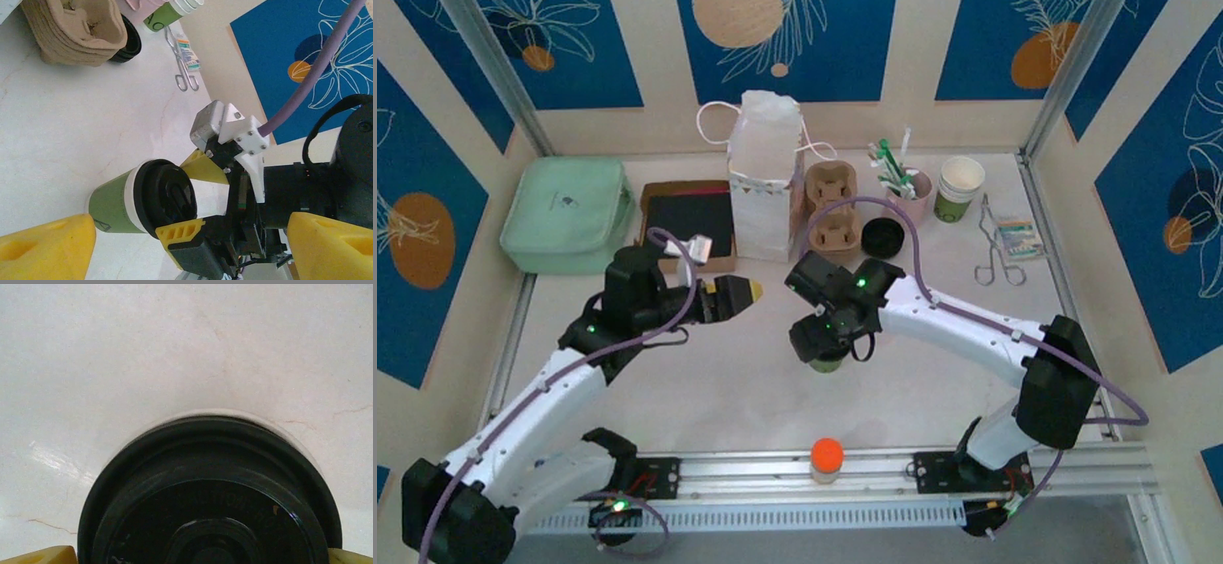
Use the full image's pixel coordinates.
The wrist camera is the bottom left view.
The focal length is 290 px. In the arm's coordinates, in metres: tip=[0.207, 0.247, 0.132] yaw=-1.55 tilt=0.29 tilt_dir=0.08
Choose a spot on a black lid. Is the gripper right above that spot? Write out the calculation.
Black lid: at (210, 503)
Where the gripper would land: (198, 561)
Error right in the picture ≈ 0.003 m
Error up in the picture ≈ 0.023 m
Picture right, in the arm's axes = (cos(yaw), sin(yaw)) = (cos(-1.55), sin(-1.55)) = (0.021, -1.000)
Picture up, in the arm's axes = (-sin(yaw), cos(yaw)) = (1.000, 0.021)
Move = error right × picture right + error up × picture up = 0.003 × (0.021, -1.000) + 0.023 × (1.000, 0.021) = (0.023, -0.003) m
Target = tip + move = (0.207, 0.247) + (0.023, -0.003) = (0.230, 0.244) m
Distance to move = √(0.023² + (-0.003)²) = 0.023 m
Lined up (within 0.02 m)? 0.023 ≥ 0.02, so no
